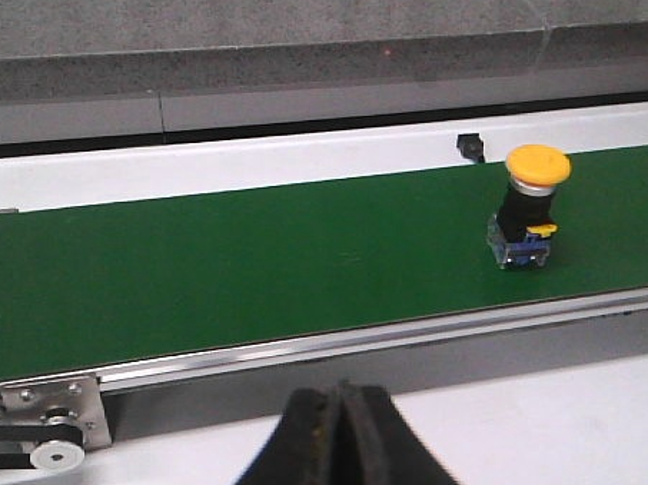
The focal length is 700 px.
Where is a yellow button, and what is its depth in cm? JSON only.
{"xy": [541, 165], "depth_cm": 41.8}
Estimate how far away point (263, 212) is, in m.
0.494
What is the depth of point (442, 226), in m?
0.486
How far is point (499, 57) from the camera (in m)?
0.680
